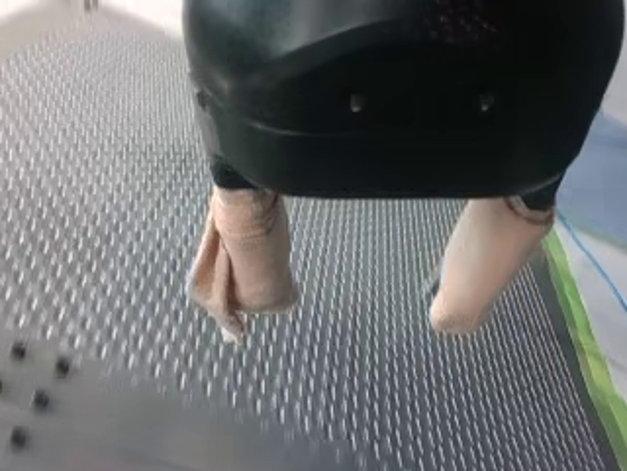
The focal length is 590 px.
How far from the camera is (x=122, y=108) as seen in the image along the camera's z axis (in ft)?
2.374

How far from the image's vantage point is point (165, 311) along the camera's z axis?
1.659ft

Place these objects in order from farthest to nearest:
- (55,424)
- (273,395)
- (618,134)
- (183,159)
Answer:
(618,134)
(183,159)
(273,395)
(55,424)

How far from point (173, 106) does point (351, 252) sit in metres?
0.304

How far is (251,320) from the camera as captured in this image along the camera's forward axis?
534 mm

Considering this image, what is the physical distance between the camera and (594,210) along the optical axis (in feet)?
3.749

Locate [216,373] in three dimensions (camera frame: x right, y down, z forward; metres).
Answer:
(-0.077, 0.110, 0.473)

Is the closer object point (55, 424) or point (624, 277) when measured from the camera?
point (55, 424)

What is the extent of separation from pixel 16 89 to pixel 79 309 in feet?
1.053

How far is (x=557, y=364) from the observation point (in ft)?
2.218

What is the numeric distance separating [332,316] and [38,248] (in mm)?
266

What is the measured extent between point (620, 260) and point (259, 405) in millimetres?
823

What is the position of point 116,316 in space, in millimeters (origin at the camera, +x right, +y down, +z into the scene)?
(-157, 65, 481)

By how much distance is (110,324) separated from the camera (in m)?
0.472

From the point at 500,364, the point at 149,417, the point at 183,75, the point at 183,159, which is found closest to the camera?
the point at 149,417

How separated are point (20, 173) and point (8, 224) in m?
0.077

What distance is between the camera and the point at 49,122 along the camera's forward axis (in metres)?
0.640

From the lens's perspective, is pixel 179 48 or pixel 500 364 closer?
pixel 500 364

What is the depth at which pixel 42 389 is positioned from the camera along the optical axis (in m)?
0.405

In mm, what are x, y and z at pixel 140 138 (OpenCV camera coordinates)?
(-196, -109, 687)

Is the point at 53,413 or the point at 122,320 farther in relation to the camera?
the point at 122,320

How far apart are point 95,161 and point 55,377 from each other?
0.894 ft

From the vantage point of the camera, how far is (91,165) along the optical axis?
616 millimetres
